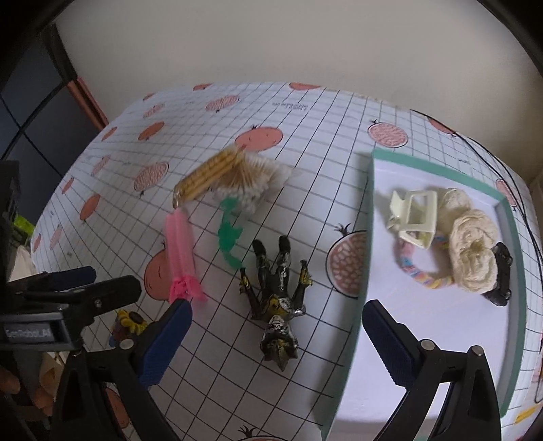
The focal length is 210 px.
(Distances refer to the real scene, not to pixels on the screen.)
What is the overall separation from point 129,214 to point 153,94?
1.943 ft

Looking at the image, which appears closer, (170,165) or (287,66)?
(170,165)

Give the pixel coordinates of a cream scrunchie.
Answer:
(472, 249)

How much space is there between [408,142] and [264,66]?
39.4 centimetres

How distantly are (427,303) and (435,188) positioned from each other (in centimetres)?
14.6

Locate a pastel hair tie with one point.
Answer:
(412, 268)

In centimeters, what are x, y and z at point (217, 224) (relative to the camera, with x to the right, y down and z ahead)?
(-6.2, -1.6, 22.1)

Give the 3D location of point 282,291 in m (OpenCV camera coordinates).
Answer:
(0.006, 0.039, 0.154)

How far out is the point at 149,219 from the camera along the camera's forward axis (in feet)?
0.796

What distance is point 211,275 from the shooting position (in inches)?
7.73

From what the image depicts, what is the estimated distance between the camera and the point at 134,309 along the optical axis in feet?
0.622

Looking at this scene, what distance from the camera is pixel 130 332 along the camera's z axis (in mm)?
147

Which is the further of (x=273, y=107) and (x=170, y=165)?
(x=273, y=107)

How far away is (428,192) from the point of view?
0.515 feet

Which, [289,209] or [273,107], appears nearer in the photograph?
[289,209]

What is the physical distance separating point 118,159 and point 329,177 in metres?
0.443

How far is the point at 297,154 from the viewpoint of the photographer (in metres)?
0.252

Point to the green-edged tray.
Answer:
(365, 265)

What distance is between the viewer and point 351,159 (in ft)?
0.780

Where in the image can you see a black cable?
(521,210)

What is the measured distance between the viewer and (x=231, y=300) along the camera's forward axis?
0.601 feet
